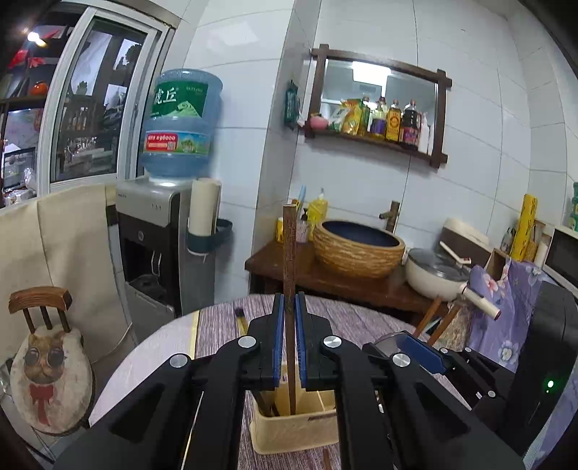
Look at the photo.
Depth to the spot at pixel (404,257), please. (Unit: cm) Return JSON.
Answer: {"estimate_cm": 97.2}
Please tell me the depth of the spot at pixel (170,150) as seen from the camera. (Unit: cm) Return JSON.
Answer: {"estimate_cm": 57.5}
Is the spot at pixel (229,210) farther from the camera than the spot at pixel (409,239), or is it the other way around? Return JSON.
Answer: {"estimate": "spot at pixel (409,239)"}
